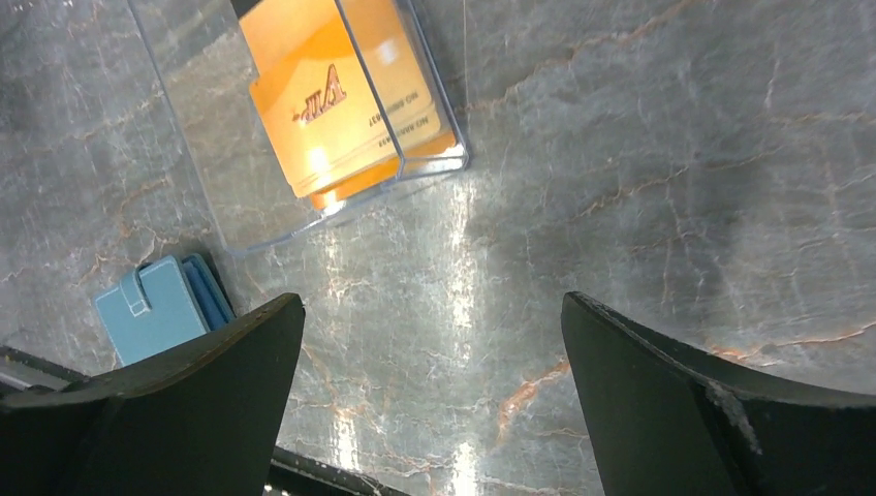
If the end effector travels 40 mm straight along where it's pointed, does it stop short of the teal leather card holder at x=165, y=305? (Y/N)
Y
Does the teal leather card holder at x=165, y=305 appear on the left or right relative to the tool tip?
left
